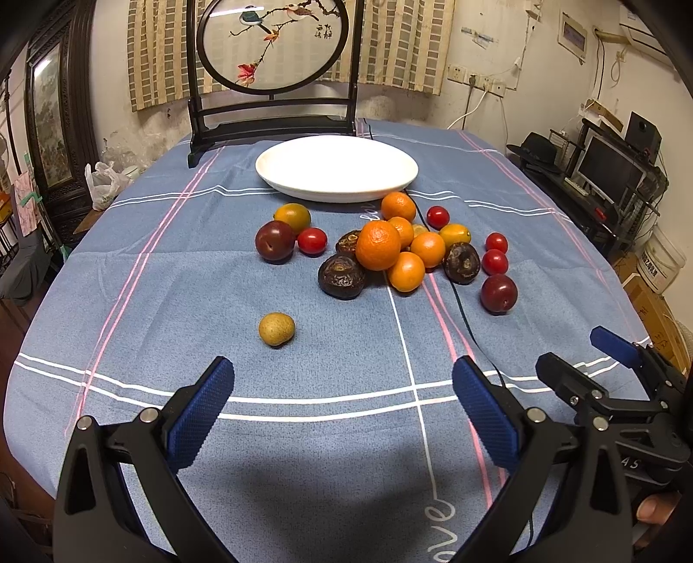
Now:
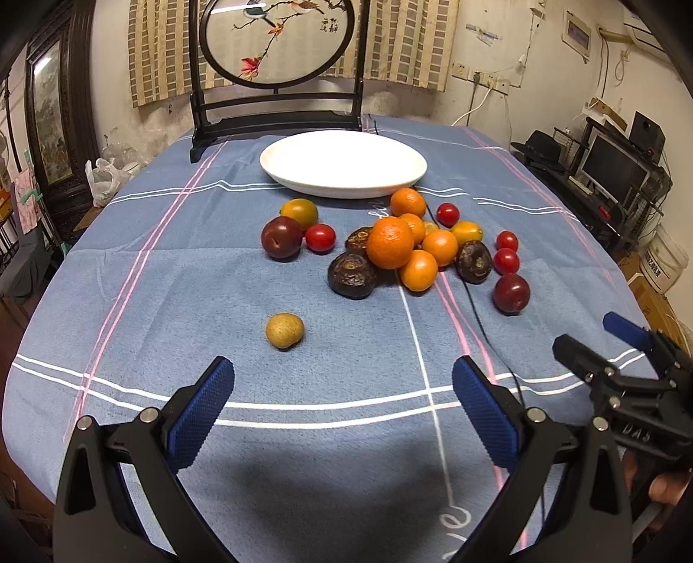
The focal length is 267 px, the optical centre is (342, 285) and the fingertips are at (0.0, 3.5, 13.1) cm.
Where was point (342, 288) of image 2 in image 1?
[331, 289]
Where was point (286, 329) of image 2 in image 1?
[277, 328]
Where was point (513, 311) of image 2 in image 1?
[499, 311]
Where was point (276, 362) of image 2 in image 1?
[269, 359]
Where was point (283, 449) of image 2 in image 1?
[274, 441]
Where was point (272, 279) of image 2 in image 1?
[266, 280]
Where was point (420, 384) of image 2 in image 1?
[405, 381]
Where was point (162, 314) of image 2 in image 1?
[161, 314]
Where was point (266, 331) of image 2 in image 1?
[259, 330]
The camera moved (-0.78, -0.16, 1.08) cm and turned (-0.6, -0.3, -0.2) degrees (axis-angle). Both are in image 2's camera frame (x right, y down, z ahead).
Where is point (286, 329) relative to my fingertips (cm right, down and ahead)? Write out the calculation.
Match in image 1: (277, 328)
Lens distortion: small
With the camera's turn undone = (277, 328) rotated by (0.6, 0.3, 0.2) degrees = (278, 325)
Parallax in x = 278 − 286 = -8 px, too small to triangulate
Depth ≈ 18.4 cm
Right of the camera ≈ -4.0 cm
Down from the camera ≈ 3.2 cm
From the fingertips = (right, down, depth) − fingertips = (-4.0, 3.2, 18.4) − (0.0, 3.5, 13.1) = (-4.0, -0.3, 5.3) cm
Would closing now pinch that exact spot? no
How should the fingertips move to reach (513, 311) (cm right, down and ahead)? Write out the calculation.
Match in image 1: (499, 311)
Lens distortion: too large to triangulate
Depth ≈ 22.0 cm
Right of the camera ≈ 16.5 cm
Down from the camera ≈ 2.6 cm
From the fingertips = (right, down, depth) − fingertips = (16.5, 2.6, 22.0) − (0.0, 3.5, 13.1) = (16.5, -0.9, 8.9) cm
Would closing now pinch that exact spot? no
